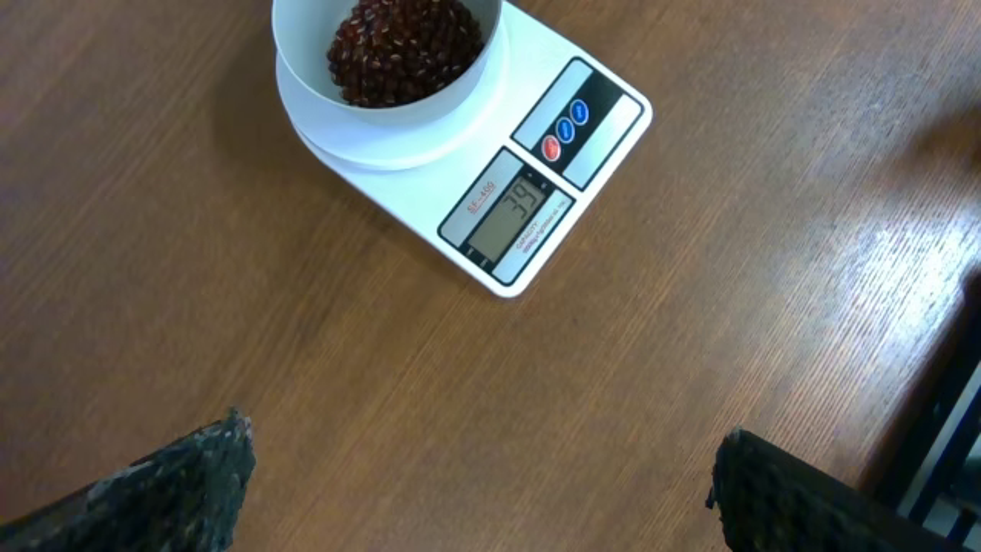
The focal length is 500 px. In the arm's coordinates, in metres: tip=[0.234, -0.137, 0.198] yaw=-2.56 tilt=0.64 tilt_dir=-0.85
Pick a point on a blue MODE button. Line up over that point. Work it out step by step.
Blue MODE button: at (580, 109)
Spot straight below the gripper: (525, 396)
Gap right in the picture ≈ 0.034 m
Gap up in the picture ≈ 0.174 m
Picture right, in the arm's axes = (cos(yaw), sin(yaw)) = (cos(-2.56), sin(-2.56)) = (-0.836, -0.549)
Picture up, in the arm's axes = (-sin(yaw), cos(yaw)) = (0.549, -0.836)
Move = gap right × picture right + gap up × picture up = 0.034 × (-0.836, -0.549) + 0.174 × (0.549, -0.836) = (0.067, -0.164) m
Goal = tip + move = (0.234, -0.137) + (0.067, -0.164) = (0.301, -0.301) m
Distance to move = √(0.067² + (-0.164)²) = 0.177 m
Already lined up (within 0.02 m)? 0.177 ≥ 0.02, so no
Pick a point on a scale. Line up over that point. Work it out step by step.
Scale: at (488, 175)
Spot straight below the gripper: (525, 396)
Gap right in the picture ≈ -0.022 m
Gap up in the picture ≈ 0.130 m
Picture right, in the arm's axes = (cos(yaw), sin(yaw)) = (cos(-2.56), sin(-2.56)) = (-0.836, -0.549)
Picture up, in the arm's axes = (-sin(yaw), cos(yaw)) = (0.549, -0.836)
Move = gap right × picture right + gap up × picture up = -0.022 × (-0.836, -0.549) + 0.130 × (0.549, -0.836) = (0.090, -0.097) m
Goal = tip + move = (0.234, -0.137) + (0.090, -0.097) = (0.324, -0.234) m
Distance to move = √(0.090² + (-0.097)²) = 0.132 m
Already lined up (within 0.02 m)? 0.132 ≥ 0.02, so no
